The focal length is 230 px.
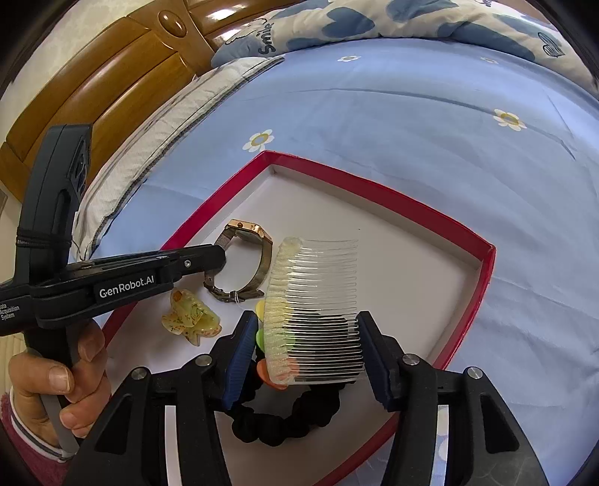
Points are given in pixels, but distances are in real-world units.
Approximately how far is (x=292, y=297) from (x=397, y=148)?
6.38 inches

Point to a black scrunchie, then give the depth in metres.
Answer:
(284,423), 0.098 metres

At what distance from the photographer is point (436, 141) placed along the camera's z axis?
0.171 metres

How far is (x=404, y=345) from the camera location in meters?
0.112

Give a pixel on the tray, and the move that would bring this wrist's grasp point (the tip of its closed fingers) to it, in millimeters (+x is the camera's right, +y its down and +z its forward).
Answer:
(483, 284), offset (88, -22, -40)

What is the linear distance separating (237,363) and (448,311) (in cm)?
11.4

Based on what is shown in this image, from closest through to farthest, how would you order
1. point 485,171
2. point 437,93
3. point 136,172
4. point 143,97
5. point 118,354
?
point 485,171
point 118,354
point 437,93
point 136,172
point 143,97

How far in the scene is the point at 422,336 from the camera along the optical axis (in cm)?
11.1

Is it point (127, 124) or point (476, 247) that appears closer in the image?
point (476, 247)

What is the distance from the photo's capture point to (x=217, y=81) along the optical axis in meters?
0.432

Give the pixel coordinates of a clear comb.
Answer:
(318, 299)

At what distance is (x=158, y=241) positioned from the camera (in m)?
0.238

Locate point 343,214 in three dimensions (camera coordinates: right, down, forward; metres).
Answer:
(0.029, -0.032, 0.169)

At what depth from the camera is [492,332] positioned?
0.311ft

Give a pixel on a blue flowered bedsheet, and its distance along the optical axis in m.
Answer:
(412,131), 0.186 m

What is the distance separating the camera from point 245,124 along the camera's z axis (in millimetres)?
310

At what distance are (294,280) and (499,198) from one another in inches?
6.56

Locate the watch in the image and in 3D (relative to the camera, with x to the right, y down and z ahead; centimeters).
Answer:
[246, 230], at (-4.3, -1.9, 16.6)

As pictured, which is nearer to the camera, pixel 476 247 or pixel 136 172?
pixel 476 247

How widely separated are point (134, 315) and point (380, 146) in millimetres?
292

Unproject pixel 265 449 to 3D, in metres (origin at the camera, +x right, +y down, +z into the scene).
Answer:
(-0.024, 0.119, 0.103)

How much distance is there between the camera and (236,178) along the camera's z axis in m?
0.202
